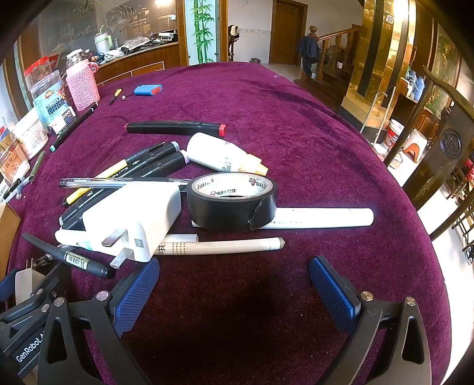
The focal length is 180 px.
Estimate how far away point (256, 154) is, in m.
0.178
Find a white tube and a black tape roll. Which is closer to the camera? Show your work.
White tube: pixel (322, 217), depth ≈ 12.1 cm
Black tape roll: pixel (233, 201), depth ≈ 9.2 cm
Compare the depths: 9.2 < 12.1
Closer to the camera: black tape roll
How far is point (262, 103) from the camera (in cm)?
25.8
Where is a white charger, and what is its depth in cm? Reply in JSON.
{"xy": [133, 219], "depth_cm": 8.8}
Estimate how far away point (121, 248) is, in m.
0.089
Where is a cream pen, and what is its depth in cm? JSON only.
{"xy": [225, 245], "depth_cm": 11.3}
